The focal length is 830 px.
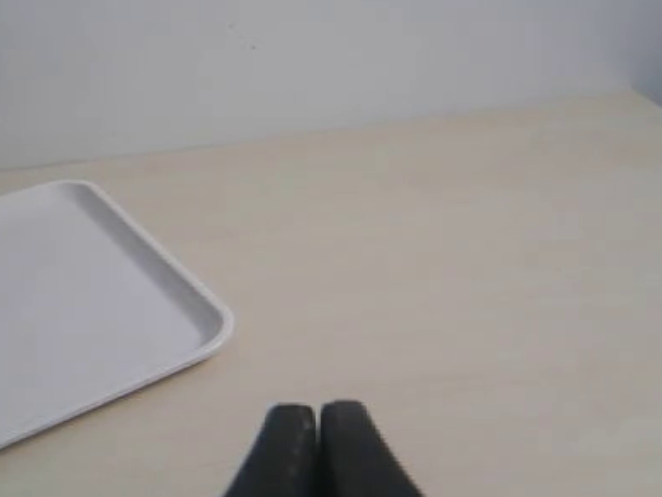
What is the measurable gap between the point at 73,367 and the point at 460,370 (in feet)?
0.684

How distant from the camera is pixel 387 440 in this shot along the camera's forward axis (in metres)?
0.404

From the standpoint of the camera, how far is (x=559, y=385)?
0.438 meters

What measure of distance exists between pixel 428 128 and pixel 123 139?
259mm

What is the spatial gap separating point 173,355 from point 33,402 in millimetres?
76

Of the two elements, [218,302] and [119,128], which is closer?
[218,302]

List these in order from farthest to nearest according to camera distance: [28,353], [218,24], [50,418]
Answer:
[218,24]
[28,353]
[50,418]

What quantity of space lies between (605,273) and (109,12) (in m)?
0.405

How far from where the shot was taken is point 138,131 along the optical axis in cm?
68.6

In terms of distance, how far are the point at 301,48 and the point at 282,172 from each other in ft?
0.348

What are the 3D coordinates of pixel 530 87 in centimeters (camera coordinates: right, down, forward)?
(17.5, -14.2, 74.3)

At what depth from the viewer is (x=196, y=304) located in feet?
1.629

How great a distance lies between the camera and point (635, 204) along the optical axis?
60.2 cm

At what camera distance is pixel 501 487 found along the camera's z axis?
1.244 feet

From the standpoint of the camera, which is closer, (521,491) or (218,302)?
(521,491)

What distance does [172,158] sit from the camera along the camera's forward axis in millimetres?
683

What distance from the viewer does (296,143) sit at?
0.704 metres

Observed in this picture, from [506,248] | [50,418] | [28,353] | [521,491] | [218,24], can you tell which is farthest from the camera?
[218,24]

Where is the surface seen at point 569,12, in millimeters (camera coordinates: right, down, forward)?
(201, -199, 712)

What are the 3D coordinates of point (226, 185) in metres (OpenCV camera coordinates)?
(-0.080, -0.048, 0.636)

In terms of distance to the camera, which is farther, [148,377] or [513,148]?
[513,148]

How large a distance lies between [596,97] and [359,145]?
0.235 metres

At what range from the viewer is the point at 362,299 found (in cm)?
50.4
